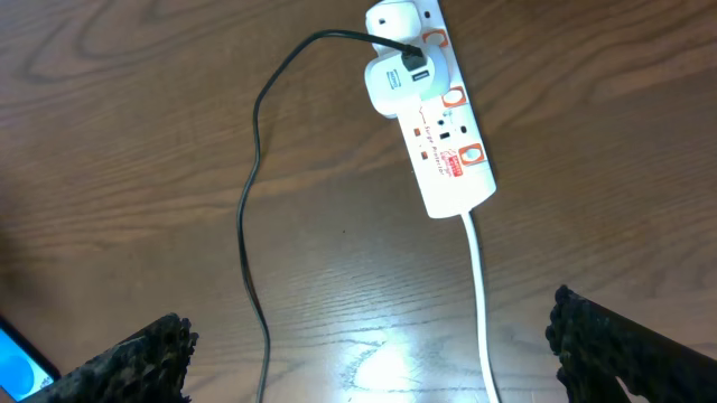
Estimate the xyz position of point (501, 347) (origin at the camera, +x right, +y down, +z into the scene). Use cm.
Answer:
(14.1, 14.3, 34.9)

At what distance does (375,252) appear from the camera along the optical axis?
372 mm

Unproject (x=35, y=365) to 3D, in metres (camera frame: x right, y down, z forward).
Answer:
(-0.423, 0.220, 0.477)

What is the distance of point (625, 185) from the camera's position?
318 mm

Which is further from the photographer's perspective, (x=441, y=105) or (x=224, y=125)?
(x=224, y=125)

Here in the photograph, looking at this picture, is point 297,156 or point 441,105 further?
point 297,156

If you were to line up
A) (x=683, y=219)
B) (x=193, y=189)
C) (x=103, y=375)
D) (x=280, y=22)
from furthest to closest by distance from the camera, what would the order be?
(x=193, y=189)
(x=280, y=22)
(x=683, y=219)
(x=103, y=375)

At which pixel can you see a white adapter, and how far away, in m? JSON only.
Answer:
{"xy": [391, 82], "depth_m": 0.300}

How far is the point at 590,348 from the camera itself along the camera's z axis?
0.076 metres

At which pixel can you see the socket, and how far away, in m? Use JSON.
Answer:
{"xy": [440, 128], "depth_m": 0.326}

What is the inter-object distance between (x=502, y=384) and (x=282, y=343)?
0.230 meters

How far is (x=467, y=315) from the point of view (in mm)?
355

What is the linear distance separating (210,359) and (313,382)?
5.07 inches

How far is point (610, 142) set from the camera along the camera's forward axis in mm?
319

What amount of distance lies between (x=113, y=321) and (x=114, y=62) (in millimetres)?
321

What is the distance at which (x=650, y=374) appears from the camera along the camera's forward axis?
0.197ft

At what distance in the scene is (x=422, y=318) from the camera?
36.5 centimetres

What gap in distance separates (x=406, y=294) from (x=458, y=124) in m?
0.174

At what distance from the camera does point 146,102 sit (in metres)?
0.425
